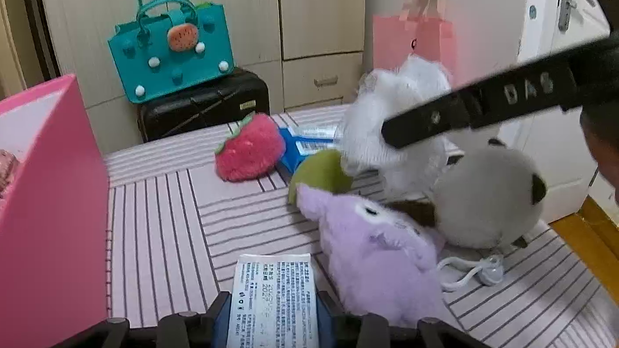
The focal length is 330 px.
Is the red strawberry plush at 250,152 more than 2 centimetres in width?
yes
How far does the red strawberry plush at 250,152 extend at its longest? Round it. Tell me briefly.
I'd say 6 centimetres.
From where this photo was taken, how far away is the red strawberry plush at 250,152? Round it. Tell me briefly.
I'd say 26 centimetres.
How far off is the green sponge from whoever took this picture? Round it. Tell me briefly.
Looks like 23 centimetres.
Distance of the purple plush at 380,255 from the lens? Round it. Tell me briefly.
15 centimetres, roughly.
